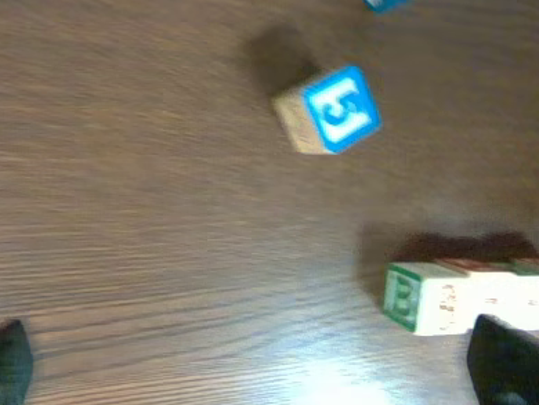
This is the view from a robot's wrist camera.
### Tell me how far the end effector's fingertips are from the blue-faced cube at (326, 111).
about 12.4 cm

